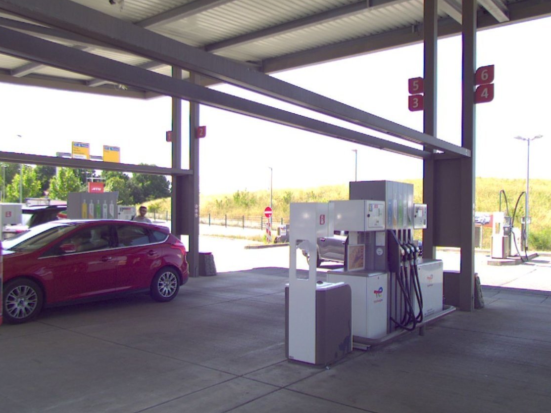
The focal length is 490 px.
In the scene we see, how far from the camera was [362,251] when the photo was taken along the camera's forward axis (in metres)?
6.19

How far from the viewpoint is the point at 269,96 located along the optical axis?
438 cm

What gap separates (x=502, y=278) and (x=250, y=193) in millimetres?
60243

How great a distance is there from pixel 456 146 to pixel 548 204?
46.8 metres

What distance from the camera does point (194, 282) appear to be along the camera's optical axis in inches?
459

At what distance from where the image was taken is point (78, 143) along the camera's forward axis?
5763 cm

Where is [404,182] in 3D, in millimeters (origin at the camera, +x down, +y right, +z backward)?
(-315, 1731, -6582)

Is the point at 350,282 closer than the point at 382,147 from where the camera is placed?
Yes

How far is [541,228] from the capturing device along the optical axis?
40.6m

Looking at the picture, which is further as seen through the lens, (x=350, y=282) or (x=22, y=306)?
(x=22, y=306)

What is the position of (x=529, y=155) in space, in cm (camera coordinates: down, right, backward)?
(-218, 1133, -2181)

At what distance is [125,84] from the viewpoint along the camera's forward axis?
3924 mm

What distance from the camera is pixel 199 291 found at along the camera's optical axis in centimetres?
1032

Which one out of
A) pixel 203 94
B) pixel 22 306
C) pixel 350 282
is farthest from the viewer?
pixel 22 306

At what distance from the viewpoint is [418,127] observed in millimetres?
6439

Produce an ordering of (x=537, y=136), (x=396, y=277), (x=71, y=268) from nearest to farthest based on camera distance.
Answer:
(x=396, y=277) → (x=71, y=268) → (x=537, y=136)

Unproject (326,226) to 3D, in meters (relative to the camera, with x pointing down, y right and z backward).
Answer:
(0.21, 0.55, -5.20)

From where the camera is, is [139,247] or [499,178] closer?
[139,247]

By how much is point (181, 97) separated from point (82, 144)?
191 ft

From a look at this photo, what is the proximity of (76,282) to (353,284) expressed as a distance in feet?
14.2

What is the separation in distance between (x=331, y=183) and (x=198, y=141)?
56733 mm

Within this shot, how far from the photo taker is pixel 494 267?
15.9m

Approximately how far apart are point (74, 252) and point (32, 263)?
0.62 m
